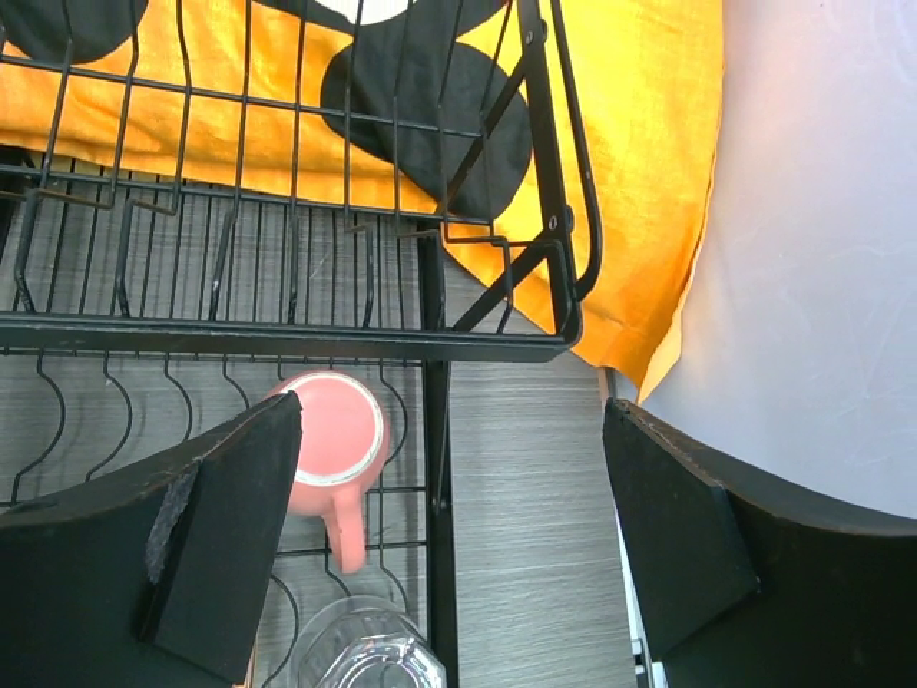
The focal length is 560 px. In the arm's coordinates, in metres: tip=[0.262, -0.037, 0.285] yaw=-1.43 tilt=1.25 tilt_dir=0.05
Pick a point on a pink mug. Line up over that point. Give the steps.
Pink mug: pixel (346, 429)
Going straight down, the gripper lands at: (370, 479)
Error right in the image ≈ -0.015 m
Error up in the image ≈ 0.022 m
Image right, in the arm's axes = (cos(yaw), sin(yaw)) = (cos(-1.43), sin(-1.43)) = (0.140, -0.990)
Image up, in the arm's axes = (-sin(yaw), cos(yaw)) = (0.990, 0.140)
Move = error right · image right + error up · image up = -0.015 · (0.140, -0.990) + 0.022 · (0.990, 0.140) = (0.020, 0.018) m
Goal = tip + move = (0.262, -0.037) + (0.020, 0.018) = (0.282, -0.019) m
Distance to move = √(0.020² + 0.018²) = 0.027 m
Lined up to begin with (within 0.02 m)? 0.027 ≥ 0.02, so no
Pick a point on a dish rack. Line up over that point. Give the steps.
Dish rack: pixel (164, 297)
Going straight down, the gripper lands at: (370, 479)
Error right in the image ≈ -0.136 m
Error up in the image ≈ 0.126 m
Image right, in the arm's axes = (cos(yaw), sin(yaw)) = (cos(-1.43), sin(-1.43)) = (0.140, -0.990)
Image up, in the arm's axes = (-sin(yaw), cos(yaw)) = (0.990, 0.140)
Move = error right · image right + error up · image up = -0.136 · (0.140, -0.990) + 0.126 · (0.990, 0.140) = (0.106, 0.152) m
Goal = tip + move = (0.262, -0.037) + (0.106, 0.152) = (0.368, 0.115) m
Distance to move = √(0.106² + 0.152²) = 0.185 m
Lined up to begin with (within 0.02 m)? 0.185 ≥ 0.02, so no
